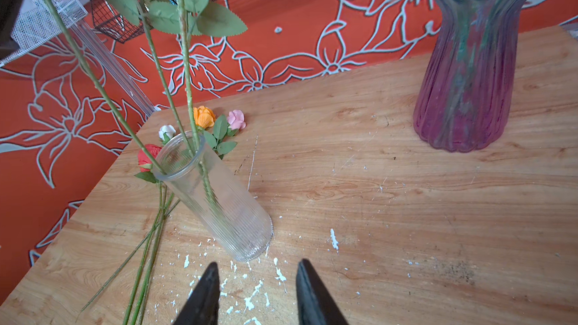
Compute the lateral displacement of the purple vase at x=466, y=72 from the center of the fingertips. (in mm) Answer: right by 246
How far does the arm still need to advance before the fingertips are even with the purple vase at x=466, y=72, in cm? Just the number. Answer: 20.4
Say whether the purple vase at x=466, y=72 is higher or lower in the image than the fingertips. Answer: higher
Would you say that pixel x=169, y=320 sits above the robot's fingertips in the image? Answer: no
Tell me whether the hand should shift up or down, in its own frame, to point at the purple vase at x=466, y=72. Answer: up
